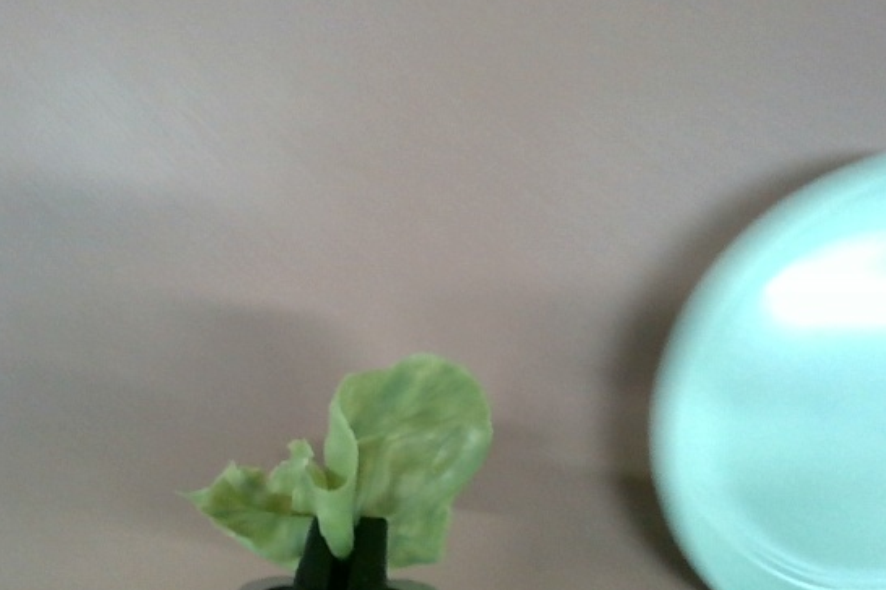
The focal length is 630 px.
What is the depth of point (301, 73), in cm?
24.1
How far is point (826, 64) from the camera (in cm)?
23.1
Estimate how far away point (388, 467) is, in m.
0.164
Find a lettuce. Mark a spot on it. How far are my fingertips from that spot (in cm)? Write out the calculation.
Where the fingertips would meet: at (348, 573), depth ≈ 16.4 cm
Lettuce: at (409, 435), depth ≈ 16.4 cm
Forward = object depth − fingertip depth = 16.4 − 16.4 = 0.0 cm
Right of the fingertips ≈ 1.6 cm
Down from the fingertips ≈ -3.6 cm
Total distance = √(forward² + right² + down²) = √(0.0² + 1.6² + (-3.6)²) = 3.9 cm
